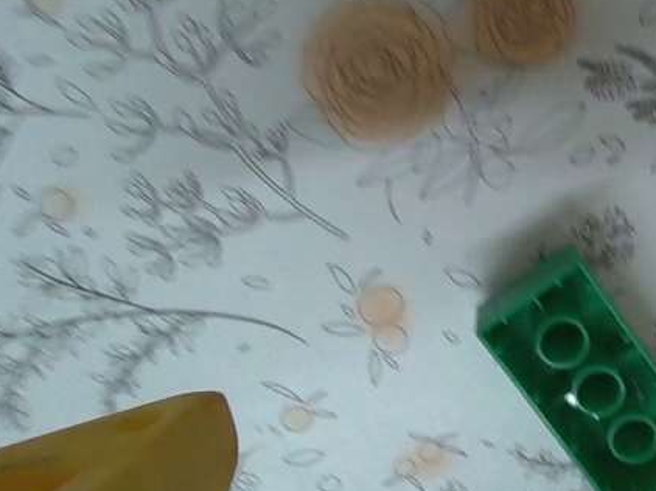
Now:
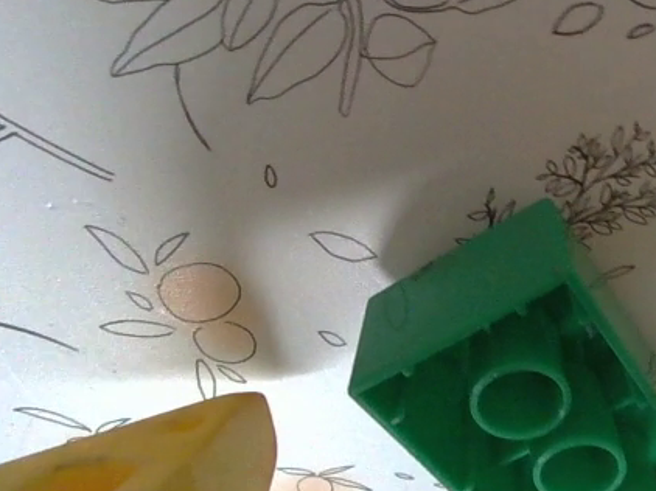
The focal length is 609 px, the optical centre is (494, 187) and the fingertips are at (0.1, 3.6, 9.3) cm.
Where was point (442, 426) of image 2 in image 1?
[521, 362]
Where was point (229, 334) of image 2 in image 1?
[393, 334]
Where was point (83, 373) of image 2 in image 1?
[305, 358]
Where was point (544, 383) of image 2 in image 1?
[574, 332]
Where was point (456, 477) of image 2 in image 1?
[527, 390]
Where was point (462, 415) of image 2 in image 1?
[532, 357]
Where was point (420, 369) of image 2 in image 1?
[510, 321]
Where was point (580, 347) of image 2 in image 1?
[594, 323]
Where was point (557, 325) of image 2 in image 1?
[580, 310]
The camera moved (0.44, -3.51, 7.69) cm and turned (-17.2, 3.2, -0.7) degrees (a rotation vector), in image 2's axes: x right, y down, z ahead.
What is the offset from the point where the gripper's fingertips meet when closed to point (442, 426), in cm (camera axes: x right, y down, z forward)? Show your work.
Match in image 1: (521, 362)
Lens distortion: small
Without the rotation = (521, 362) rotated by (17.2, -3.2, 0.7) degrees = (485, 175)
Parallax in y = 175 − 426 = -251 px
Pixels from centre = 175 − 187 = -12 px
Depth = (focal length × move down − pixels from centre × move ahead) / parallax = (609 × (-3.51) − (-12) × 7.69) / (-251) = (-2137.59 − (-92.28)) / (-251) = -2045.31 / (-251) = 8.1 cm
Right of the camera = (x − centre x) × depth / focal length = (442 − 494) × 8.1 / 609 = -0.7 cm
Down from the camera = (y − centre y) × depth / focal length = (426 − 187) × 8.1 / 609 = 3.2 cm
From the fingertips = (right, down, depth) − fingertips = (-0.7, 3.2, 8.1) − (0.1, 3.6, 9.3) = (-0.8, -0.4, -1.2) cm
Would the fingertips close on that exact spot? yes
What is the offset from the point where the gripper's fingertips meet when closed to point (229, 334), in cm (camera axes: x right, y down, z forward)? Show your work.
Match in image 1: (393, 334)
Lens distortion: small
Without the rotation = (393, 334) rotated by (17.2, -3.2, 0.7) degrees = (360, 147)
Parallax in y = 147 − 334 = -187 px
Pixels from centre = 147 − 187 = -40 px
Depth = (focal length × move down − pixels from centre × move ahead) / parallax = (609 × (-3.51) − (-40) × 7.69) / (-187) = (-2137.59 − (-307.6)) / (-187) = -1829.99 / (-187) = 9.8 cm
Right of the camera = (x − centre x) × depth / focal length = (229 − 494) × 9.8 / 609 = -4.3 cm
Down from the camera = (y − centre y) × depth / focal length = (334 − 187) × 9.8 / 609 = 2.4 cm
From the fingertips = (right, down, depth) − fingertips = (-4.3, 2.4, 9.8) − (0.1, 3.6, 9.3) = (-4.4, -1.2, 0.5) cm
Would the fingertips close on that exact spot? maybe
